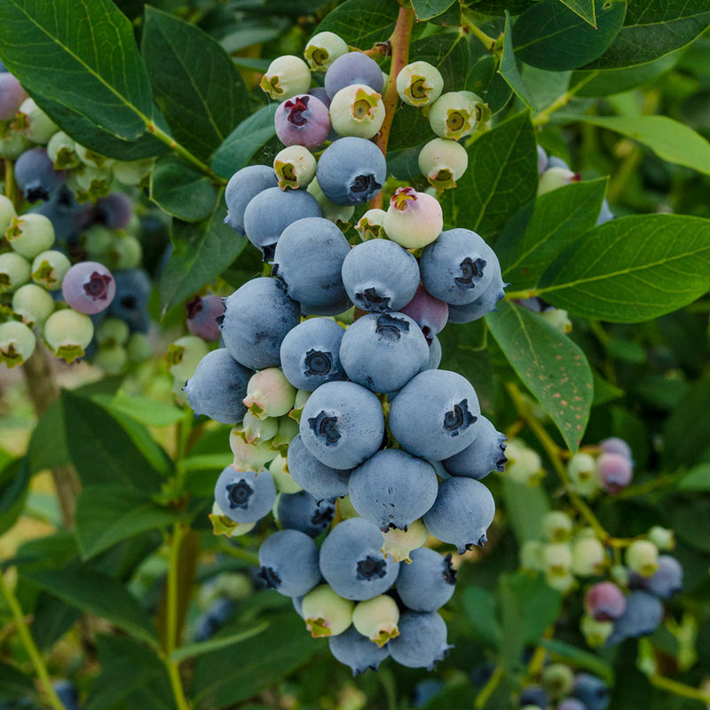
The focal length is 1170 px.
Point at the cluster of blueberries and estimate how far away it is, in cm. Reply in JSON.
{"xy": [353, 366], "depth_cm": 19.2}
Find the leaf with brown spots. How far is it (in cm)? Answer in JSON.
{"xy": [546, 366], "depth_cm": 25.8}
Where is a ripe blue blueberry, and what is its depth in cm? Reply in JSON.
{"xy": [311, 269], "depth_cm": 20.1}
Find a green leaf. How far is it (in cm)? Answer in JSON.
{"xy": [193, 82], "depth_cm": 28.7}
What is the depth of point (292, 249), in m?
0.201
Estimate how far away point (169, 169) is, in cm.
27.6
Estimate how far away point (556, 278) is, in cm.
28.1
